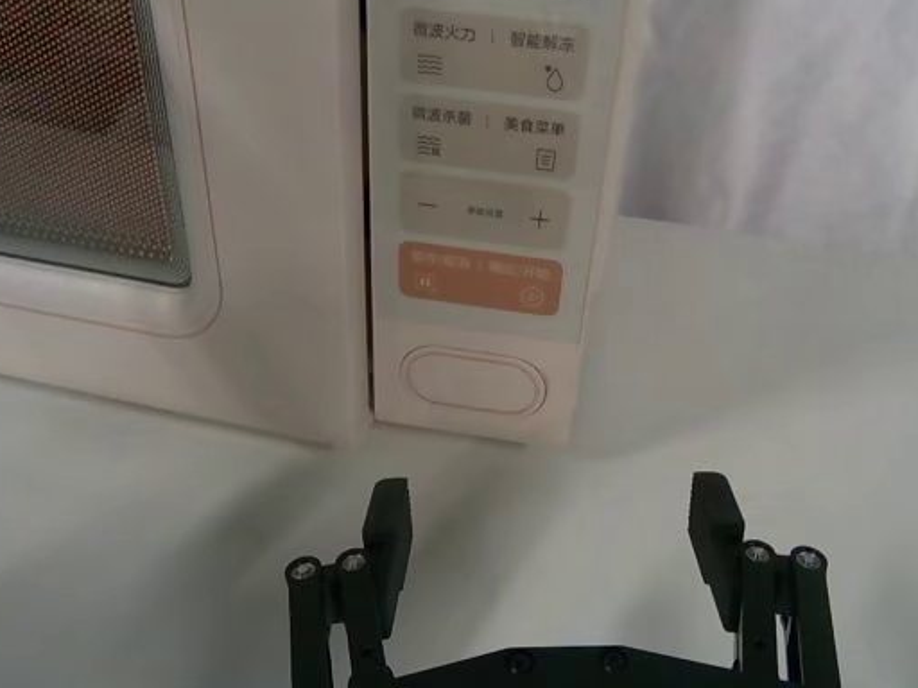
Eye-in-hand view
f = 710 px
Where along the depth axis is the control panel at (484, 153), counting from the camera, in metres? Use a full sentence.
The camera is separated from the control panel at (484, 153) by 0.231 metres.

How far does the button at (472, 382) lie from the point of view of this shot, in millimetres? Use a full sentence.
The button at (472, 382) appears at a camera distance of 277 millimetres.

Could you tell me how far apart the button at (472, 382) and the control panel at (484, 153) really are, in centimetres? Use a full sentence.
The segment joining the button at (472, 382) and the control panel at (484, 153) has a length of 9.5 centimetres.

